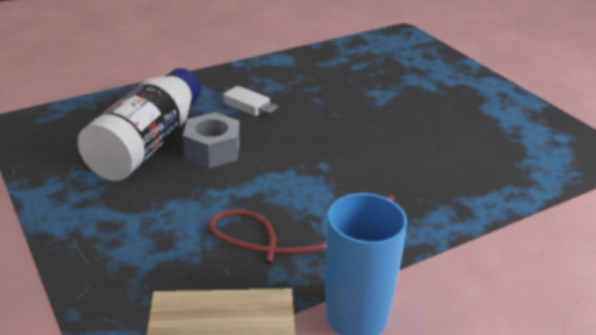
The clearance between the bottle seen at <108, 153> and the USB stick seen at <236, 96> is 1.0 inches.
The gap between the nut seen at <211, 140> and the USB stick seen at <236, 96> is 1.6 inches.
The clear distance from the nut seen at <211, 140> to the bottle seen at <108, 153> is 0.2 inches.
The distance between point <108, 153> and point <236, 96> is 5.3 inches.
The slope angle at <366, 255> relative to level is 90°.
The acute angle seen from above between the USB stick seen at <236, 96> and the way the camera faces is 55°.
